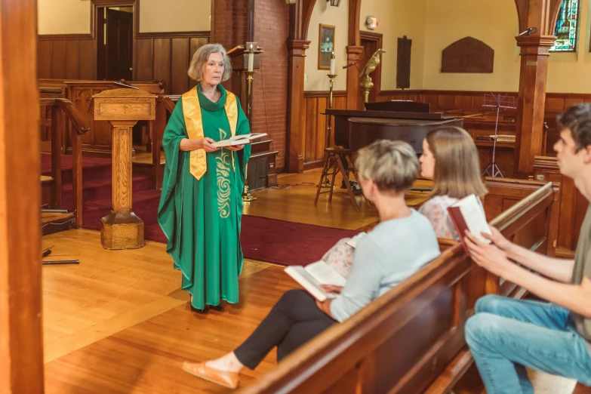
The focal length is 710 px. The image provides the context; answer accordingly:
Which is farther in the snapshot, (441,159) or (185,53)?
(185,53)

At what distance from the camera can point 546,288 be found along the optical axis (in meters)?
2.31

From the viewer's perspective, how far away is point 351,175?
10602 mm

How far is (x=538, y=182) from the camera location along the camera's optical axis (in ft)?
16.6

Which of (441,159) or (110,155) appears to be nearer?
(441,159)

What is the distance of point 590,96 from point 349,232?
8723mm

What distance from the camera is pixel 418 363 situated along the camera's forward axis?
8.64 feet

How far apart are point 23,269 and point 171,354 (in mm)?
1863

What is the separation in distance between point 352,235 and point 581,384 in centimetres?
318

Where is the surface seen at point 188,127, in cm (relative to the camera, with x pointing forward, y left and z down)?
(418, 63, -41)

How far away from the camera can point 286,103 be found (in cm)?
1007

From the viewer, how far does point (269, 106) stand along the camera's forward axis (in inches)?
380

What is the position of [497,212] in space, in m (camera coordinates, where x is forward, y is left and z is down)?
(5.20, -1.49, 0.11)

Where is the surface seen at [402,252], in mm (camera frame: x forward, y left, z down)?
(2414, -366, 189)

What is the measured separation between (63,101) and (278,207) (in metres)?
2.53

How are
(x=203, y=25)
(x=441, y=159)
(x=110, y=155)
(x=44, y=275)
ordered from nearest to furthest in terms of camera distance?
1. (x=441, y=159)
2. (x=44, y=275)
3. (x=110, y=155)
4. (x=203, y=25)

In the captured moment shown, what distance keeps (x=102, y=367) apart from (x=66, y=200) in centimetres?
372

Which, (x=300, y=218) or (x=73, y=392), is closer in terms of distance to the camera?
(x=73, y=392)

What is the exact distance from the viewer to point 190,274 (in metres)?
4.22

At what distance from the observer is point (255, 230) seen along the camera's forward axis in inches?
256

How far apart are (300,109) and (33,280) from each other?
27.8 feet

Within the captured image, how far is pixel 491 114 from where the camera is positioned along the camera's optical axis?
13.5 m

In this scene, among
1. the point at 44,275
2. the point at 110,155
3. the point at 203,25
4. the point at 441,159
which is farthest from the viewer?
the point at 203,25
